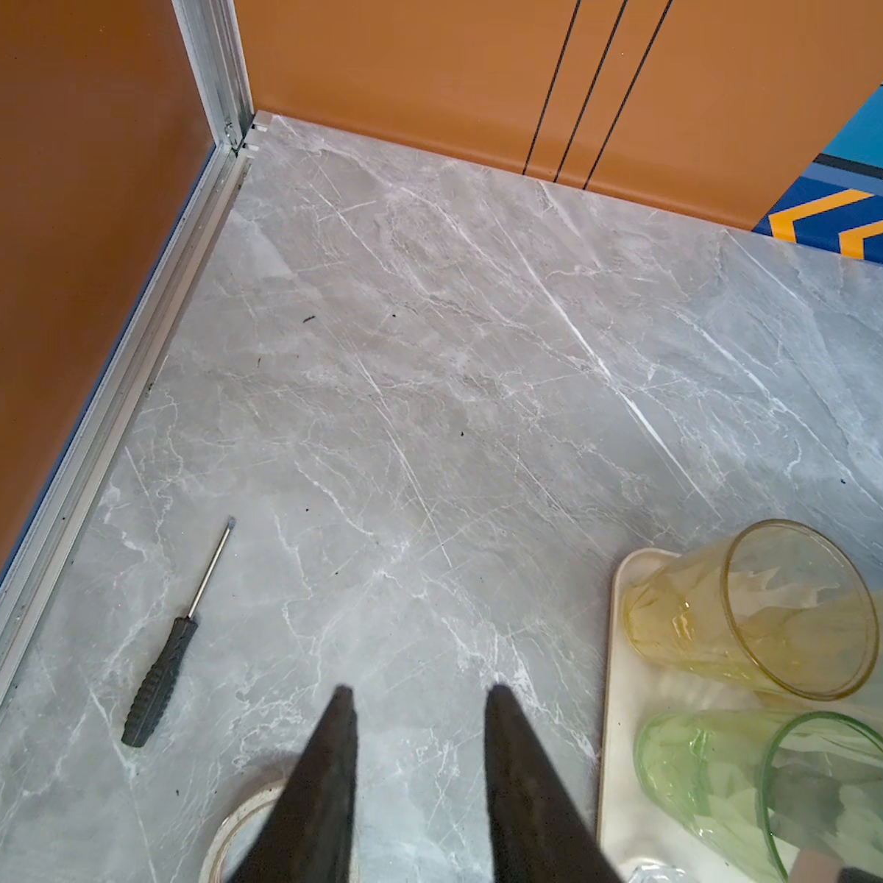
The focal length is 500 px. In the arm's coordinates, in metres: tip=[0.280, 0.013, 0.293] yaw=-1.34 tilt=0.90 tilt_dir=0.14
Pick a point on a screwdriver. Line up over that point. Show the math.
Screwdriver: pixel (154, 694)
Spot straight below the gripper: (376, 688)
Offset right in the picture ≈ -0.143 m
Offset up in the picture ≈ -0.001 m
Picture right, in the arm's axes = (cos(yaw), sin(yaw)) = (cos(-1.34), sin(-1.34)) = (0.229, -0.973)
Picture up, in the arm's axes = (-sin(yaw), cos(yaw)) = (0.973, 0.229)
Move = offset right × picture right + offset up × picture up = -0.143 × (0.229, -0.973) + (-0.001) × (0.973, 0.229) = (-0.034, 0.139) m
Target = tip + move = (0.280, 0.013) + (-0.034, 0.139) = (0.246, 0.152) m
Length of the move = √((-0.034)² + 0.139²) = 0.143 m
Lined up before moving (within 0.02 m)? 0.143 ≥ 0.02, so no
